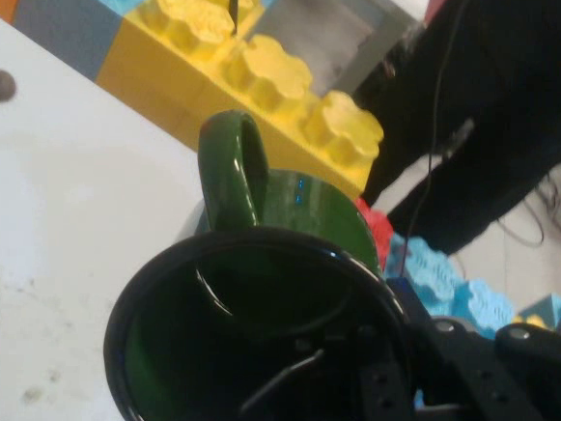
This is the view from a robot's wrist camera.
Input: I need to know if the point at 387,115 is closer than 200 centimeters to the camera. Yes or no?
Output: yes
Input: I need to know if the point at 547,271 is closer than 370 centimeters to the camera. Yes or no?
Output: yes
Input: I need to know if the point at 317,135 is closer than 49 centimeters to the camera. Yes or no?
Output: no
Input: I need to know if the point at 57,14 is closer than 60 centimeters to the camera. Yes or no?
Output: no
Input: I need to know if the point at 79,203 is closer than 80 centimeters to the camera. Yes or no?
Output: yes
Input: I need to know if the point at 490,234 is closer than 500 centimeters to the camera. Yes or no?
Output: yes
